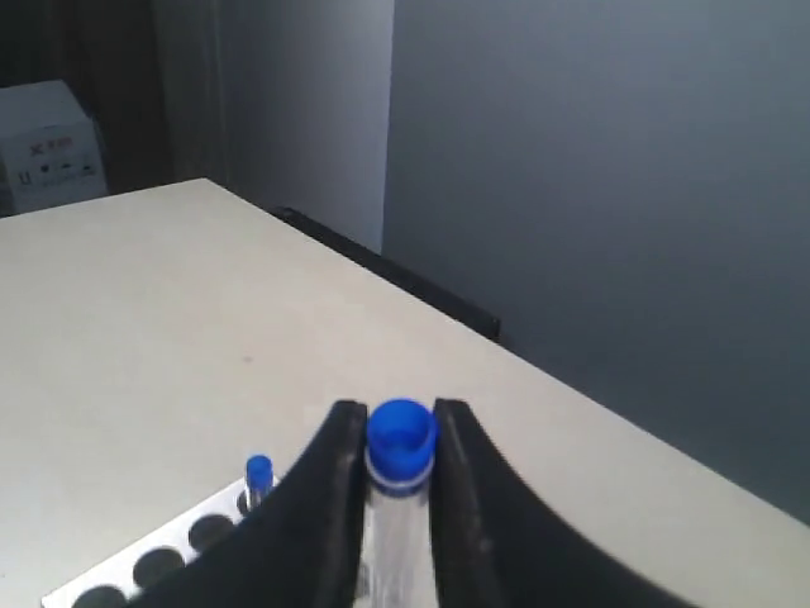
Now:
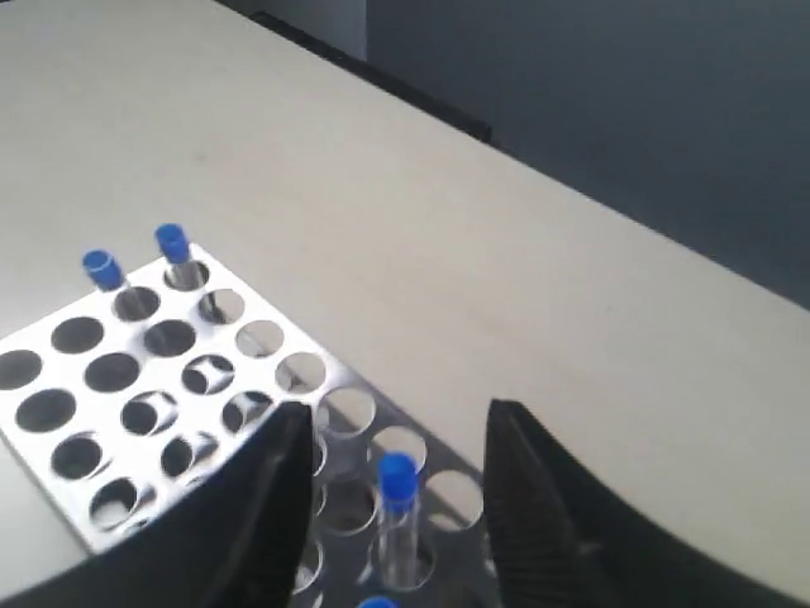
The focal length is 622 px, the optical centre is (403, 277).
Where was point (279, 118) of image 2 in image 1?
[317, 322]
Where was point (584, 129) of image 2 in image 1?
[591, 330]
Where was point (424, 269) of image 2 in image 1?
hidden
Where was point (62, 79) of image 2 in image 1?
[119, 281]
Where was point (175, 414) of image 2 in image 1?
out of view
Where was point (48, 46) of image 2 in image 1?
[106, 249]
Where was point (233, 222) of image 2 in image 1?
[276, 428]
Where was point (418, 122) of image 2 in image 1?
[445, 328]
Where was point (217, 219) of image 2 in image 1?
[261, 425]
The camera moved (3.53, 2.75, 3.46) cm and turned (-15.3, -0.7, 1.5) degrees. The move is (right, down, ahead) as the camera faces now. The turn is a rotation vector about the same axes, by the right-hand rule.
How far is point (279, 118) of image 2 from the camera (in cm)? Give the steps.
In image 1: (317, 322)
Lens distortion: small
Without the rotation = (317, 322) rotated by (15.3, 0.7, -1.5) degrees = (322, 157)
Disparity in x = 322 - 279 = 43 px
Pixels from centre = 322 - 403 = -81 px
Depth = (focal length * move right - pixels from centre * move ahead) / disparity = (622 * 3.53 - (-81) * 3.46) / 43 = (2195.66 - (-280.26)) / 43 = 2475.92 / 43 = 57.6 cm
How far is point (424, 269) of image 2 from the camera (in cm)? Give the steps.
In image 1: hidden, so can't triangulate
Depth by eye: about 43.2 cm
